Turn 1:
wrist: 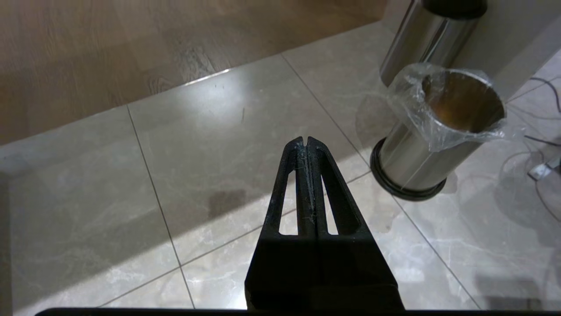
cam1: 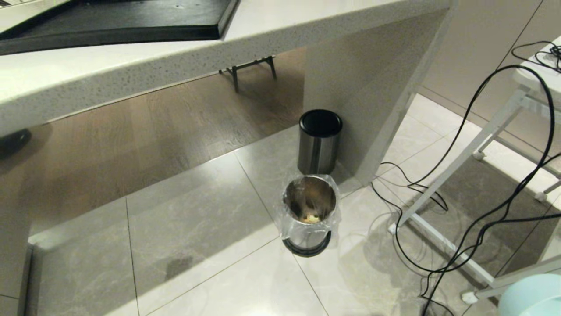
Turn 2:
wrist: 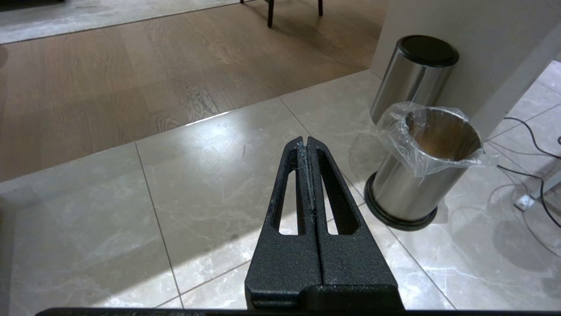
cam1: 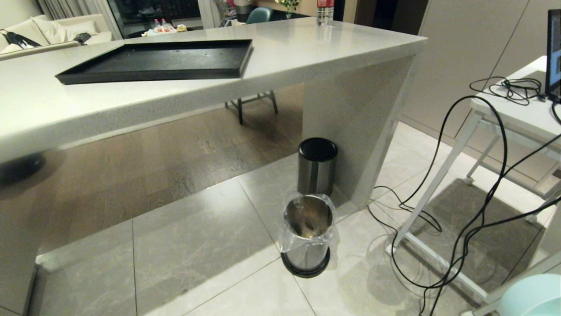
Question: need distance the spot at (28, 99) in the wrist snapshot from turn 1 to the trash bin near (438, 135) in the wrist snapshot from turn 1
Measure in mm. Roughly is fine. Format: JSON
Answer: {"result_mm": 1291}

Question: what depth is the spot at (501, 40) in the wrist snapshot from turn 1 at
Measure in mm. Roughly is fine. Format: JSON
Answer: {"result_mm": 864}

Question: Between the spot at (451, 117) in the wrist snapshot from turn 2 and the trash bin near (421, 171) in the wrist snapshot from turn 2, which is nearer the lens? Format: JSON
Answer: {"result": "trash bin near (421, 171) in the wrist snapshot from turn 2"}

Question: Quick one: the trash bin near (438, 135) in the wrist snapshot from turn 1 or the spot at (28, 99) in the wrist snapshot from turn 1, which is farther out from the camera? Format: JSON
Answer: {"result": "spot at (28, 99) in the wrist snapshot from turn 1"}

